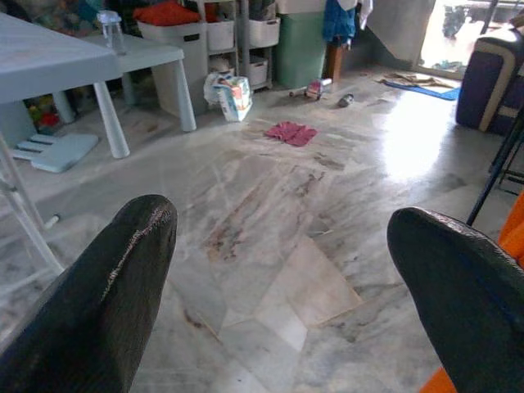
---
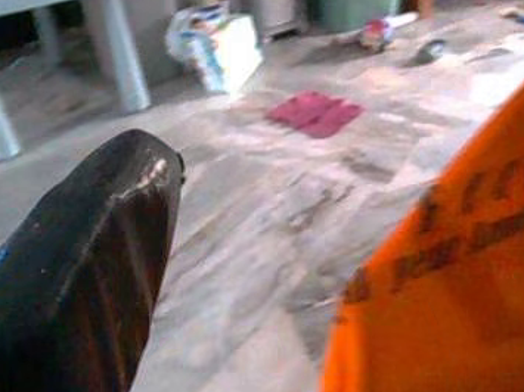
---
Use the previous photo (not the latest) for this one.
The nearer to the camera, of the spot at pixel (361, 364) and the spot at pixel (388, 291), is the spot at pixel (361, 364).
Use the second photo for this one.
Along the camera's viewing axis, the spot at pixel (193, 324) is 117 cm out.
